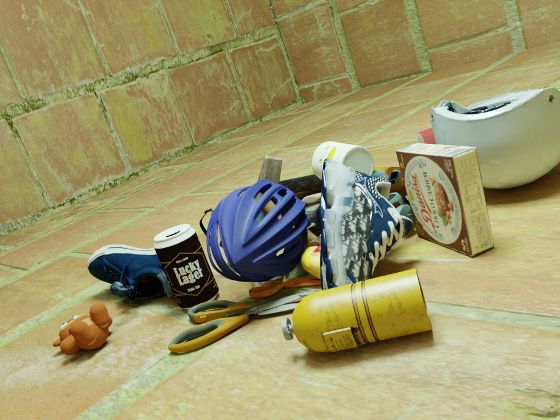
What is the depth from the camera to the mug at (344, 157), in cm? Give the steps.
Edges: (311, 161), (373, 157)
Physical span across the line of sight ≈ 12.3 cm
Span in pixels = √((373 - 311)² + (161 - 157)²) = 62 px
Focal length ≈ 540 px
Depth = focal length × physical span / span in pixels = 540 × 12.3 / 62 = 107.1 cm
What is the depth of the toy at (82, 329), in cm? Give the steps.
Edges: (53, 345), (108, 312)
Physical span across the line of sight ≈ 10.5 cm
Span in pixels = √((108 - 53)² + (345 - 312)²) = 64 px
Depth = focal length × physical span / span in pixels = 540 × 10.5 / 64 = 88.6 cm
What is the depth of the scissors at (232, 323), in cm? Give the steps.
Edges: (168, 349), (317, 290)
Physical span across the line of sight ≈ 23.5 cm
Span in pixels = √((317 - 168)² + (349 - 290)²) = 160 px
Depth = focal length × physical span / span in pixels = 540 × 23.5 / 160 = 79.3 cm
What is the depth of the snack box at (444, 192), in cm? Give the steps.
Edges: (440, 144), (461, 253)
Physical span across the line of sight ≈ 16.0 cm
Span in pixels = √((461 - 440)² + (253 - 144)²) = 111 px
Depth = focal length × physical span / span in pixels = 540 × 16.0 / 111 = 77.8 cm
